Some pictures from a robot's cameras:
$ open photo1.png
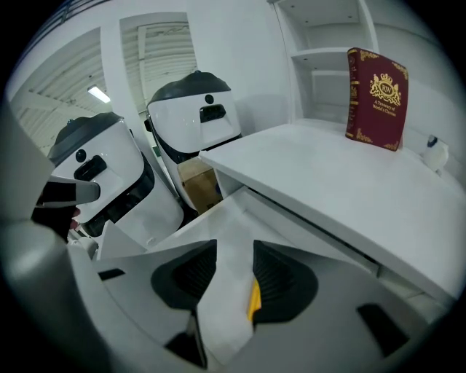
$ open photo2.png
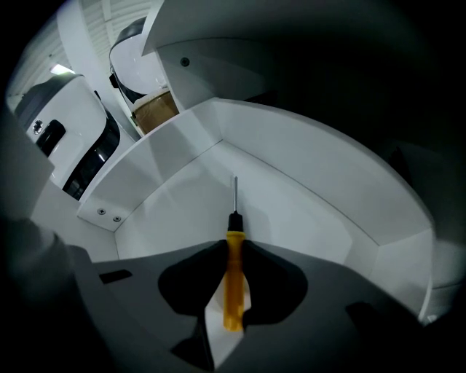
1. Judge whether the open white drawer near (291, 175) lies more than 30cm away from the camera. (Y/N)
N
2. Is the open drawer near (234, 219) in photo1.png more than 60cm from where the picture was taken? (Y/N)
N
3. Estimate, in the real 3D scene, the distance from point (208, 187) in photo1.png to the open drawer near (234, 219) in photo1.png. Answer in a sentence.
The distance from point (208, 187) in photo1.png to the open drawer near (234, 219) in photo1.png is 14.6cm.
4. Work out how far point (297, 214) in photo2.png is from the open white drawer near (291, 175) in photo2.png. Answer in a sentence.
The straight-line distance between point (297, 214) in photo2.png and the open white drawer near (291, 175) in photo2.png is 5.5cm.
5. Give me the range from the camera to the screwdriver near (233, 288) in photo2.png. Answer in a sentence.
Relative to the camera, the screwdriver near (233, 288) in photo2.png sits at a depth of 8.5cm.
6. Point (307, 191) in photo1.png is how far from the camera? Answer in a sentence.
The z-distance from the camera to point (307, 191) in photo1.png is 9.3cm.
